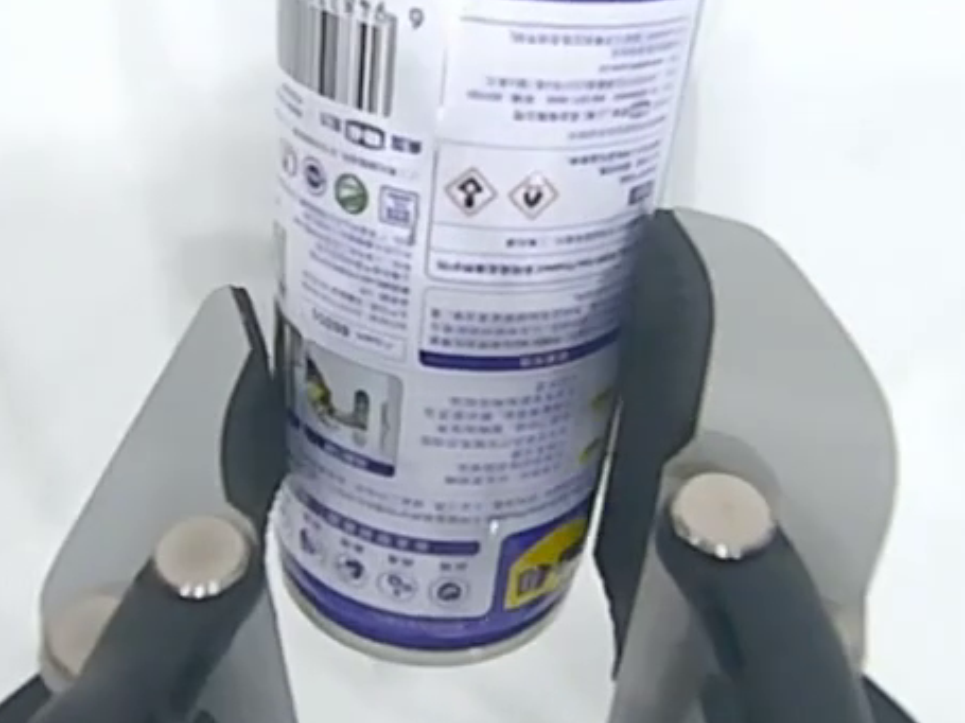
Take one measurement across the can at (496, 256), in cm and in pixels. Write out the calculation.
Physical size ≈ 3.7 cm
Endpoints: (275, 238), (630, 268)
Size in the image = √((630 - 275)² + (268 - 238)²) = 356 px
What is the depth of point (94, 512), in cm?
9.4
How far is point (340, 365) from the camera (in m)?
0.108
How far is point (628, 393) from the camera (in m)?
0.106
